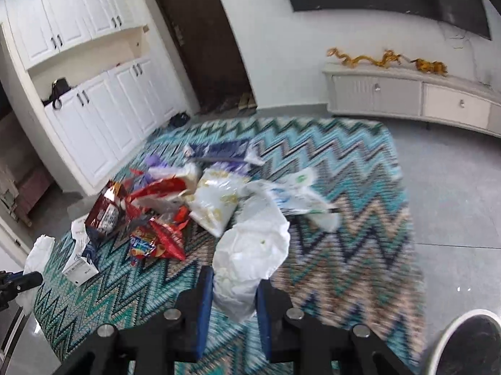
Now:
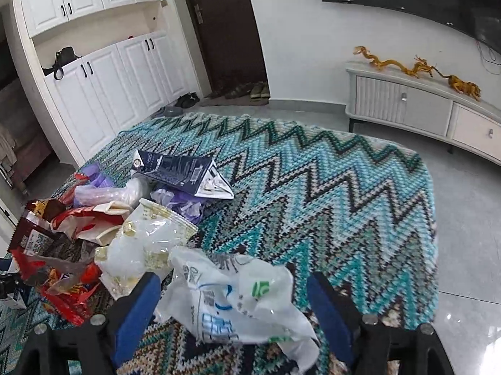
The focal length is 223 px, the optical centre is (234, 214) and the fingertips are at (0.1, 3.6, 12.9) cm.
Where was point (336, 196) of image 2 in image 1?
[328, 153]
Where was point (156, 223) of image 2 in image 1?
[221, 180]
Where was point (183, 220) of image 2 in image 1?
[239, 176]
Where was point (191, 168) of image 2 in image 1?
[237, 147]
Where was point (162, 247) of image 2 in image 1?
[230, 192]
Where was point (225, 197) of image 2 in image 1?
[259, 163]
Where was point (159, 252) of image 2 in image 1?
[229, 195]
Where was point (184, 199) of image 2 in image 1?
[236, 164]
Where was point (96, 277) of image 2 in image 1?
[186, 215]
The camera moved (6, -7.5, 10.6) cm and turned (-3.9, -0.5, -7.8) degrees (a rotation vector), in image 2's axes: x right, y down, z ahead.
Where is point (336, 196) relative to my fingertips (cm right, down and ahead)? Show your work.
Match in image 1: (328, 153)
Lens distortion: too large to triangulate
Depth by eye ~ 19.4 cm
Right of the camera ~ 9.7 cm
Down from the camera ~ -1.7 cm
Offset = (right, down, depth) - fingertips = (9.7, -1.7, 19.4) - (0.1, 3.6, 12.9) = (9.6, -5.3, 6.5) cm
Would closing now pinch that exact spot? no
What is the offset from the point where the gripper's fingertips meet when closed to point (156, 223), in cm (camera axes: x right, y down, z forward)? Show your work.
Match in image 1: (221, 180)
Lens distortion: small
With the camera's turn undone = (221, 180) rotated by (3.9, 0.5, 7.8) degrees = (229, 163)
Parallax in x = 229 - 156 = 73 px
Pixels from centre = 229 - 234 = -5 px
Depth = (focal length * move right - pixels from centre * move ahead) / parallax = (223 * 6 - (-5) * 10.6) / 73 = (1338 - (-53)) / 73 = 1391 / 73 = 19.1 cm
Right of the camera ~ -6.9 cm
Down from the camera ~ 0.8 cm
Offset = (right, down, depth) - fingertips = (-6.9, 0.8, 19.1) - (0.1, 3.6, 12.9) = (-7.0, -2.8, 6.2) cm
Would closing now pinch that exact spot? no
